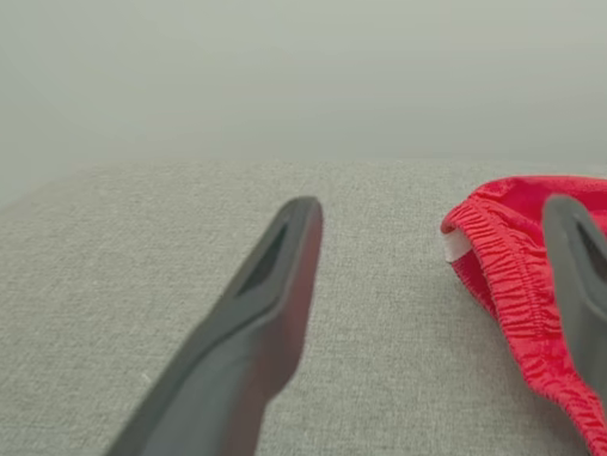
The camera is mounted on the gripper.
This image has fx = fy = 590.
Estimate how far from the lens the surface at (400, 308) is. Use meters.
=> 0.298m
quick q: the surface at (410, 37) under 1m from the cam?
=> Yes
